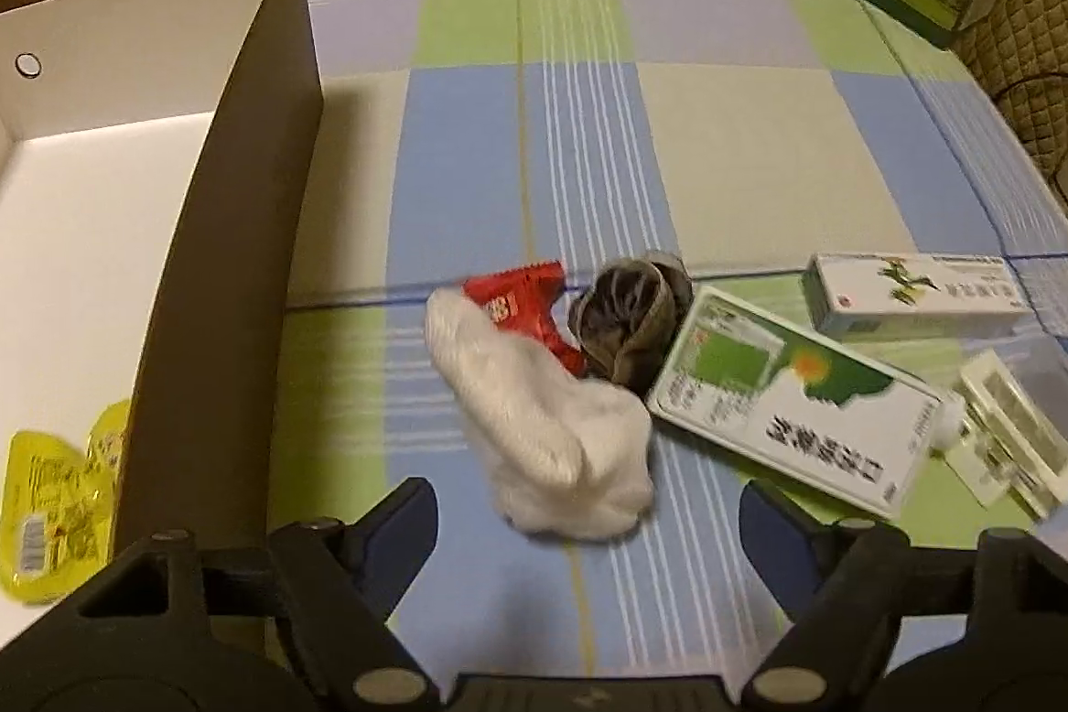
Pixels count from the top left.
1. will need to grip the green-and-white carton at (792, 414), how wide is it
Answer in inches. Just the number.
2.2
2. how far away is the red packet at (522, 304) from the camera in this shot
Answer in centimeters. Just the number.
29.1
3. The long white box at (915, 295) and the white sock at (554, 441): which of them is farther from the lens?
long white box
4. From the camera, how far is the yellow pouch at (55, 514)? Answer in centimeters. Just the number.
21.3
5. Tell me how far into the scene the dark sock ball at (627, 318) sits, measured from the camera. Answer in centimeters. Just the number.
26.7
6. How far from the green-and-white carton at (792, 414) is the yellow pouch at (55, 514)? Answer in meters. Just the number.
0.309
